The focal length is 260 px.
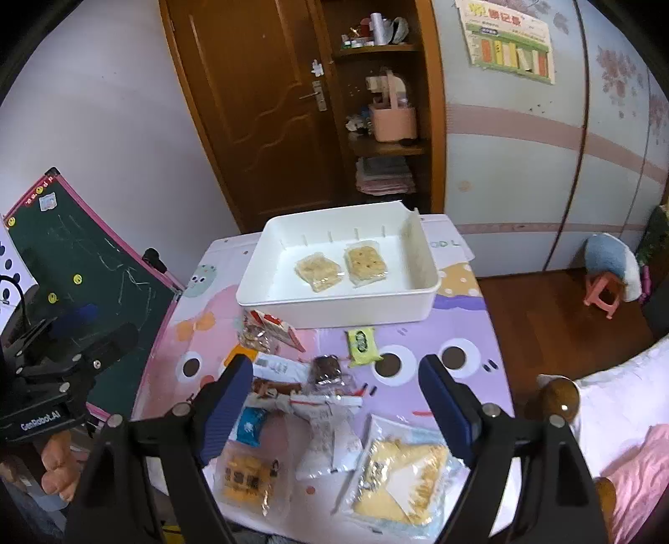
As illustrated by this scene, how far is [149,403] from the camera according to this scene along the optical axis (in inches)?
14.62

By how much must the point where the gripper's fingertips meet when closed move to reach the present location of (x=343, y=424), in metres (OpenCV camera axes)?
(0.008, 0.119, 0.134)

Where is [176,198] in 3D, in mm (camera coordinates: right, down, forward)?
(-875, -496, 1150)

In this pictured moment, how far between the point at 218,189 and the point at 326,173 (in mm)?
753

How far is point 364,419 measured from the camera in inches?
12.32

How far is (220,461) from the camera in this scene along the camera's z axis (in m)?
0.291

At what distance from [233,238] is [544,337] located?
1428 millimetres

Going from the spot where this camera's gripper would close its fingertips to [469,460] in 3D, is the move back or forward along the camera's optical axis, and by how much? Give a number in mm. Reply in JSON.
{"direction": "back", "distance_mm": 71}

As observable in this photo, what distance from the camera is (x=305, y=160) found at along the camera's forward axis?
1449mm

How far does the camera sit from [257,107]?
118.2cm

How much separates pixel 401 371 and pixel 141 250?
1177mm

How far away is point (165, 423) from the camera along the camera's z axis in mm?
63

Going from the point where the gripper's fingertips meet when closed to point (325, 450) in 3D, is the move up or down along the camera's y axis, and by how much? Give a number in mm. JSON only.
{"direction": "down", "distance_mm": 147}

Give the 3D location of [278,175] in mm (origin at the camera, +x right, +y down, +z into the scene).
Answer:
(-372, -735, 1534)

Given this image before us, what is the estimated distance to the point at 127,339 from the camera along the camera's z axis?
11.7cm

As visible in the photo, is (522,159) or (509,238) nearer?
(522,159)

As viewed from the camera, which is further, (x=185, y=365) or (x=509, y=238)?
(x=509, y=238)

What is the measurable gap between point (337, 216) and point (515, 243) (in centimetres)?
106.4

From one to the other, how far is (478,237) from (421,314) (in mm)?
916

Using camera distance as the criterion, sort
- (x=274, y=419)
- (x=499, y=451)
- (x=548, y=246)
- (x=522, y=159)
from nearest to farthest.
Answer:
(x=499, y=451) → (x=274, y=419) → (x=522, y=159) → (x=548, y=246)

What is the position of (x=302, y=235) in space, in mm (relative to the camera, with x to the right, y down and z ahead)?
(-74, -119, 571)

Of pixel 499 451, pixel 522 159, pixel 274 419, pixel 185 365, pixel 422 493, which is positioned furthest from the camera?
pixel 522 159

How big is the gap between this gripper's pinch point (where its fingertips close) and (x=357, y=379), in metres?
0.250

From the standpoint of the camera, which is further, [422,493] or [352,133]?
[352,133]

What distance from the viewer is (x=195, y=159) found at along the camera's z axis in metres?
1.273

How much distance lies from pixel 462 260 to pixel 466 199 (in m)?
0.623

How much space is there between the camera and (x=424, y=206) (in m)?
1.054
